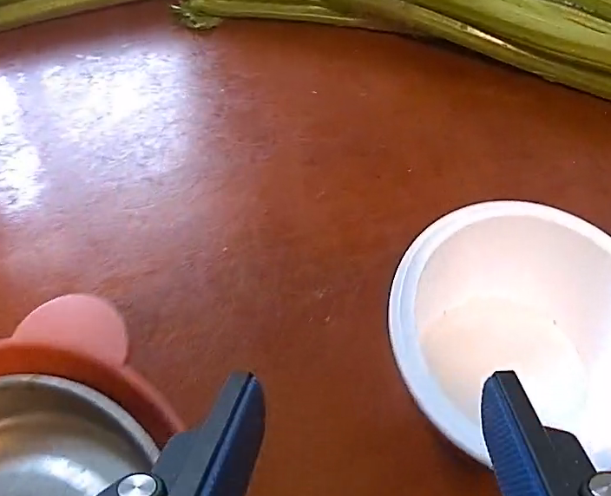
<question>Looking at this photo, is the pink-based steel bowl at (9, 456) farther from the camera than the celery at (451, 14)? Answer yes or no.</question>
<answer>no</answer>
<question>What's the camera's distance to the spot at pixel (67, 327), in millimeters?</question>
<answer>179 millimeters</answer>
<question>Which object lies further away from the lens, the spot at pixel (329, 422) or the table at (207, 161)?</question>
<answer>the table at (207, 161)</answer>
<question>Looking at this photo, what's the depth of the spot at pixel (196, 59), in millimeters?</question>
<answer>335 millimeters</answer>
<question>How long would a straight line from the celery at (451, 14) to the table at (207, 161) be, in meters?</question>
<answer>0.187 meters</answer>
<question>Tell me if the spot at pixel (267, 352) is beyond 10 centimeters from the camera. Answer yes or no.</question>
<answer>yes</answer>
